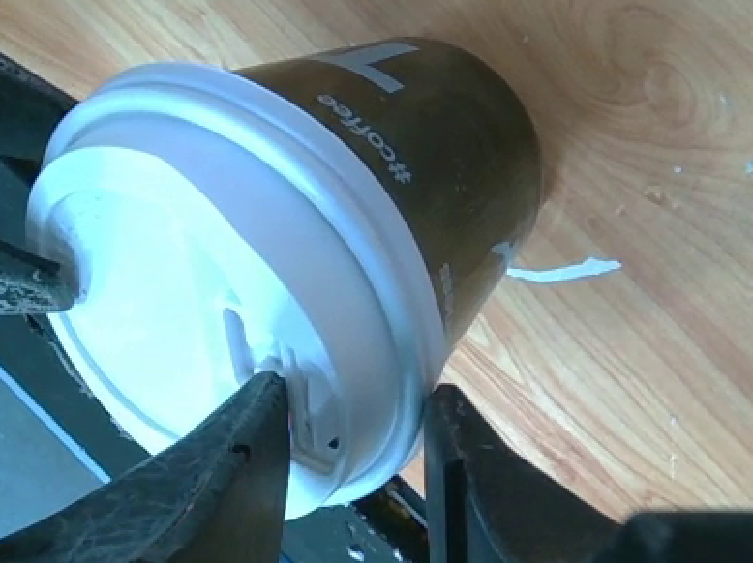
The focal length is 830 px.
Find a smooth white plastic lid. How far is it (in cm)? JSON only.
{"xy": [223, 229], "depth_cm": 12.7}
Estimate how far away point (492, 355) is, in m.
0.25
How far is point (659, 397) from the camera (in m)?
0.23
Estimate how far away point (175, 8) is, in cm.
25.3
